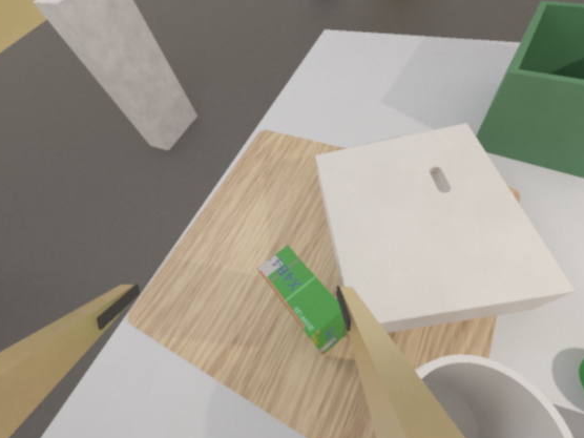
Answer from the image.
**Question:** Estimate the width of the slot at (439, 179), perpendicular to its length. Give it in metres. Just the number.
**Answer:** 0.014

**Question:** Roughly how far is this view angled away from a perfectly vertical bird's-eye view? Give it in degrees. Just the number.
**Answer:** 33

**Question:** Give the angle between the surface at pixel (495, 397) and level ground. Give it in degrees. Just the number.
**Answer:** 86

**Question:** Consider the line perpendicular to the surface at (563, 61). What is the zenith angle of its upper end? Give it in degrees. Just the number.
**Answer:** 90

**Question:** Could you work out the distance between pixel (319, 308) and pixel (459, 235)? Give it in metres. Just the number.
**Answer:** 0.164

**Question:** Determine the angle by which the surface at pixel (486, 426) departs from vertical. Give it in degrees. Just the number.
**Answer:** 6

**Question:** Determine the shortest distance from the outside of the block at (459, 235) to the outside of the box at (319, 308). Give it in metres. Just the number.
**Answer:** 0.006

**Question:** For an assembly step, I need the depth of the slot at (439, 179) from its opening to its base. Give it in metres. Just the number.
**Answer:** 0.011

